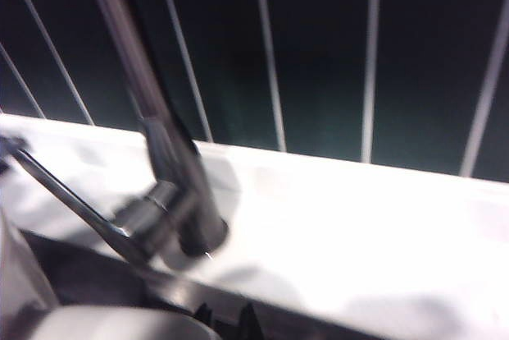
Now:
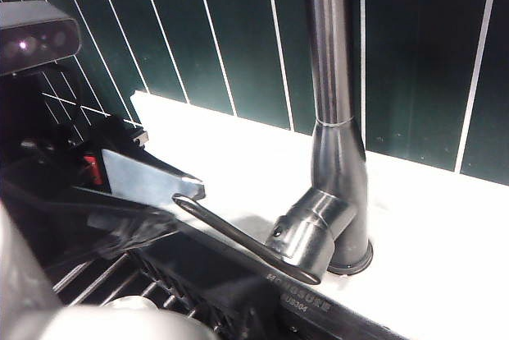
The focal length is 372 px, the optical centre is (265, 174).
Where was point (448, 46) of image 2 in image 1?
[247, 49]
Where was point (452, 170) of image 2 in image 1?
[279, 152]
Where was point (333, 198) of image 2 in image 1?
[171, 185]
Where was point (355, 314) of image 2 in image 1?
[209, 286]
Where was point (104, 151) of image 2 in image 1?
out of view
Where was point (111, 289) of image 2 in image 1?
out of view
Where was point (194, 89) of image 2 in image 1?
[46, 104]
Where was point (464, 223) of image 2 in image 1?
[296, 195]
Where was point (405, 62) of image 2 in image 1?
[219, 64]
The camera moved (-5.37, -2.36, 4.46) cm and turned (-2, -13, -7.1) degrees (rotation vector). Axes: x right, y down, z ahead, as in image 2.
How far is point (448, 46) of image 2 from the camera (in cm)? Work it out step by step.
Match in image 1: (247, 49)
Lens distortion: small
With the camera's turn undone = (247, 49) rotated by (2, 13, 7.1) degrees = (349, 36)
Parallax in x = 349 − 448 = -99 px
Pixels from centre = 349 − 265 = 84 px
Depth = (focal length × move right − pixels from centre × move ahead) ÷ parallax = (372 × (-5.37) − 84 × 4.46) ÷ (-99) = (-1997.64 − 374.64) ÷ (-99) = -2372.28 ÷ (-99) = 24.0 cm
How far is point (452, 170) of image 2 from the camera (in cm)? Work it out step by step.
Match in image 1: (279, 152)
Lens distortion: small
With the camera's turn undone = (279, 152) rotated by (2, 13, 7.1) degrees = (369, 145)
Parallax in x = 369 − 452 = -83 px
Pixels from centre = 369 − 265 = 104 px
Depth = (focal length × move right − pixels from centre × move ahead) ÷ parallax = (372 × (-5.37) − 104 × 4.46) ÷ (-83) = (-1997.64 − 463.84) ÷ (-83) = -2461.48 ÷ (-83) = 29.7 cm
